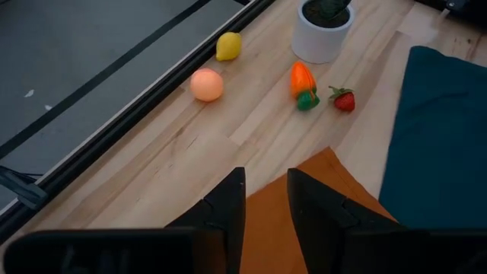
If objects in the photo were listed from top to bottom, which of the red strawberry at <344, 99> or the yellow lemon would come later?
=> the red strawberry
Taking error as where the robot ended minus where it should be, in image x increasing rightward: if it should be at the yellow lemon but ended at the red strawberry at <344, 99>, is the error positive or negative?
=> positive
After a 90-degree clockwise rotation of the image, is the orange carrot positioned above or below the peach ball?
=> below
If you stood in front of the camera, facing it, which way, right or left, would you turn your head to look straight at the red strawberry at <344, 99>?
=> left
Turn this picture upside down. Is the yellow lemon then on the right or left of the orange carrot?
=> right
